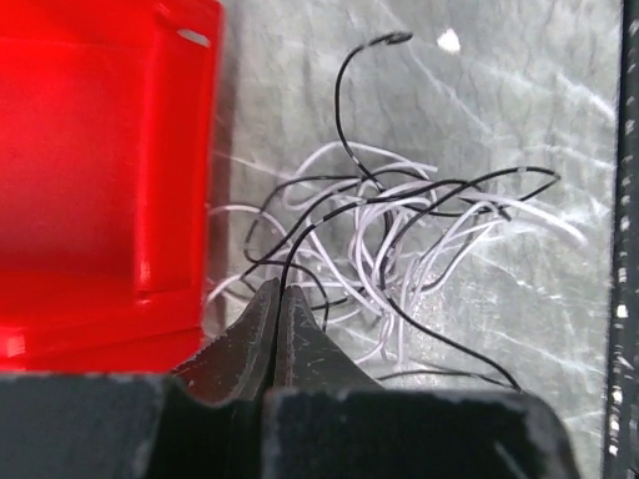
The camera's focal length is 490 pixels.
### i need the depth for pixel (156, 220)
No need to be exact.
7 in

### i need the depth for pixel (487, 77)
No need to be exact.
8 in

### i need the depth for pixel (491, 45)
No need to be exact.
8 in

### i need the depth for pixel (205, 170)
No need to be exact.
7 in

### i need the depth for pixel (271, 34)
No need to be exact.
8 in

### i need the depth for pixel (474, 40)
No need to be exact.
8 in

